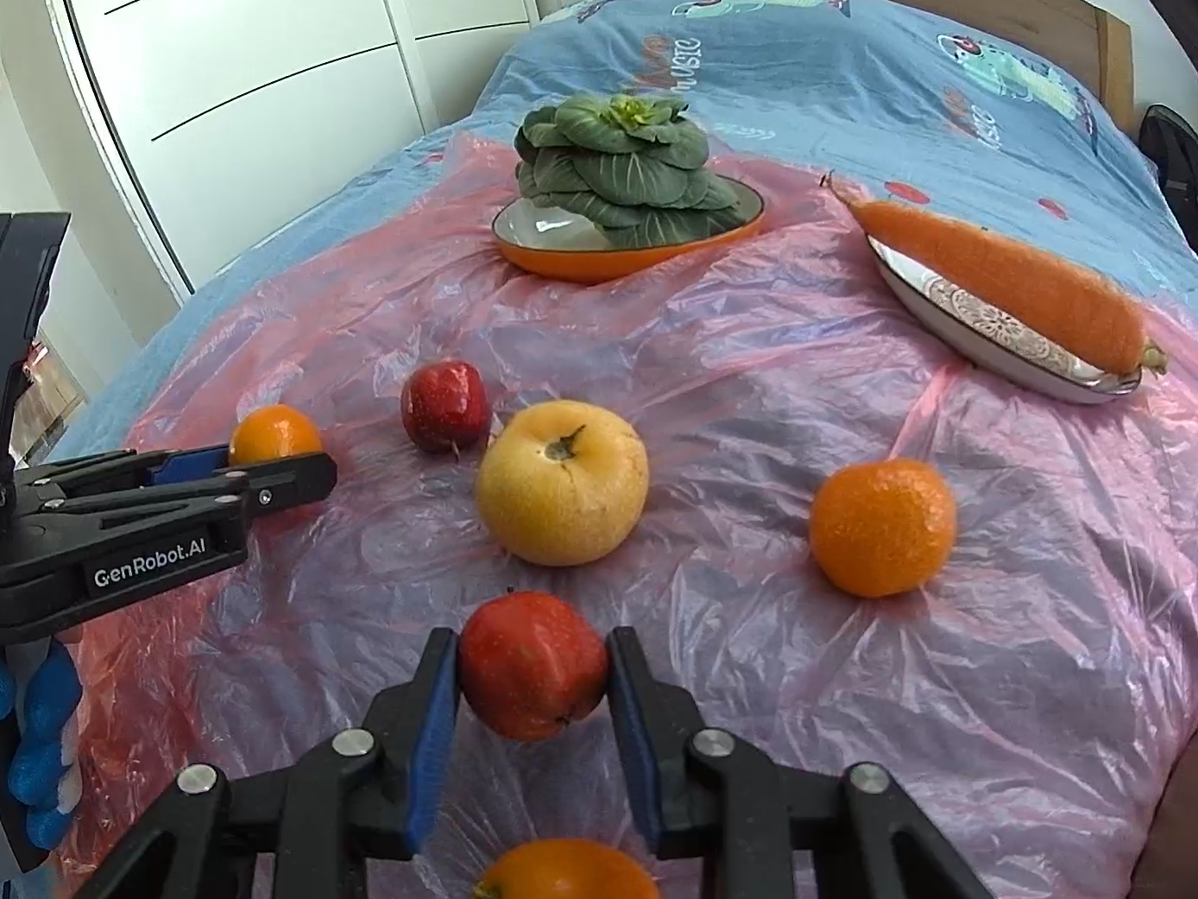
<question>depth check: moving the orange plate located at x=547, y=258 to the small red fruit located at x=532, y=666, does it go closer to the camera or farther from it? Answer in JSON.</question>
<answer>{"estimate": "closer"}</answer>
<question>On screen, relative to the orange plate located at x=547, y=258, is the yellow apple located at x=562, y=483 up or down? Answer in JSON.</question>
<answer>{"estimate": "down"}</answer>
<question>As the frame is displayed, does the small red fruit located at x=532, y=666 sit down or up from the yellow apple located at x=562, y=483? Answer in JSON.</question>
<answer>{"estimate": "down"}</answer>
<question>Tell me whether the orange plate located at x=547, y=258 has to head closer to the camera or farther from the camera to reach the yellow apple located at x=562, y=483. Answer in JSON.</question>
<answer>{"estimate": "closer"}</answer>
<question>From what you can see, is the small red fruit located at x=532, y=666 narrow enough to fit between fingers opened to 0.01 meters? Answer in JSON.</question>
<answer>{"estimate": false}</answer>
